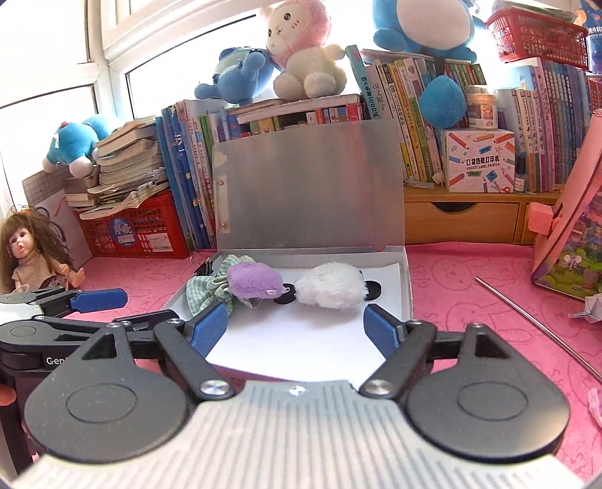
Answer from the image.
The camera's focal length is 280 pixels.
[INFO] viewer distance to the surface at [370, 24]: 41.9 centimeters
[INFO] camera-to-surface at [199, 175] distance: 48.2 centimeters
[INFO] range the surface at [199, 175] to the surface at [370, 24]: 45.2 centimeters
